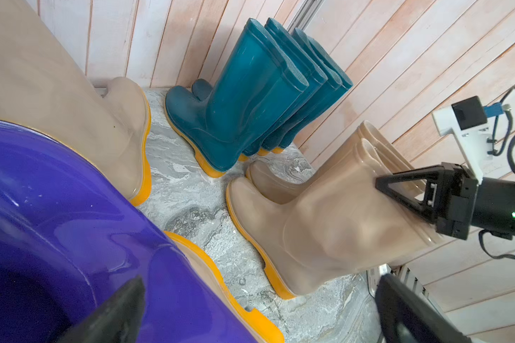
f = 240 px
Input: If the camera fired its flash, would the glossy dark-teal rubber boot at 260,85 catch less of that light than the beige rain boot at 1,71?
Output: Yes.
Input: A box must be placed so both the glossy dark-teal rubber boot at 260,85 and the beige rain boot at 1,71 are to its left in the image. Which one should it sit just beside, the beige rain boot at 1,71 or the glossy dark-teal rubber boot at 260,85?
Output: The glossy dark-teal rubber boot.
Input: Applying a synthetic depth-of-field filter focused right near the lens, which would lose less detail, the glossy dark-teal rubber boot at 260,85 or the beige rain boot at 1,71?
Output: The beige rain boot.
Input: To grab the glossy dark-teal rubber boot at 260,85 from the side while staying clear of the beige rain boot at 1,71, approach from its right or left side, camera's view?
Output: Right.
